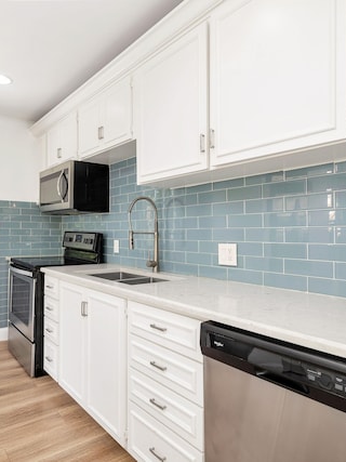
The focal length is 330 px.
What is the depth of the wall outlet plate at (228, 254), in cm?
190.4
